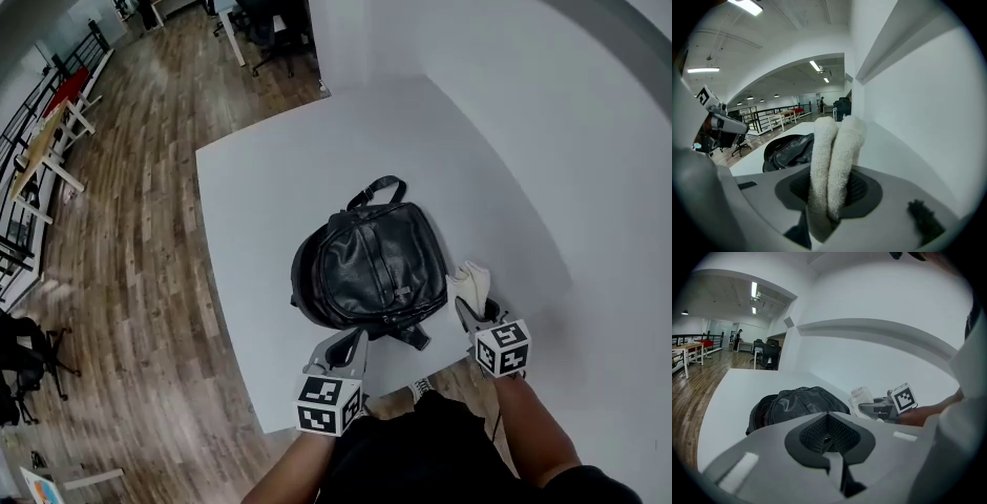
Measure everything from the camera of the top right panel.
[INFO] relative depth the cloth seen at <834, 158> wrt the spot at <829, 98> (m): -5.5
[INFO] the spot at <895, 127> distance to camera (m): 0.5
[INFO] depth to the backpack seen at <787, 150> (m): 0.3
